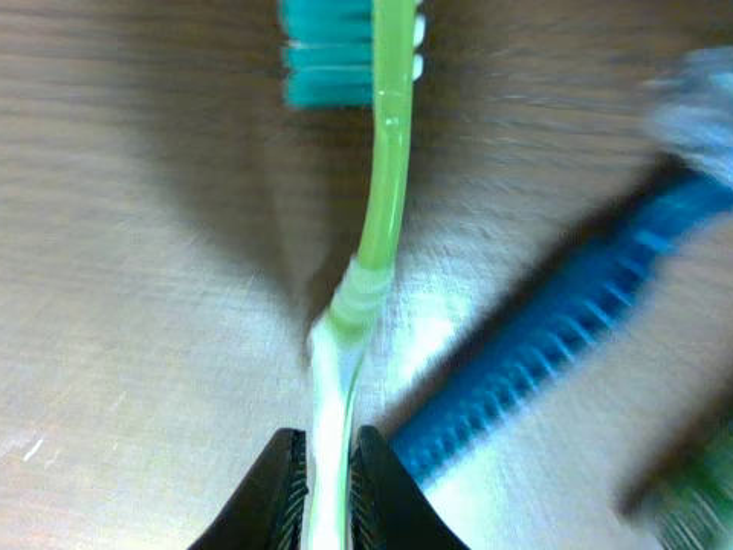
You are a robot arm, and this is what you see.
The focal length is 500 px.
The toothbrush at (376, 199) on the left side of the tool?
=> No
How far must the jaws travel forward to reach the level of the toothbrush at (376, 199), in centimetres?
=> The axial distance from the jaws to the toothbrush at (376, 199) is 1.3 centimetres.
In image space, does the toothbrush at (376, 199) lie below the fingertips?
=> No.
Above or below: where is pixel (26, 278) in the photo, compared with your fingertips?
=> Pixel (26, 278) appears above the fingertips in the photo.
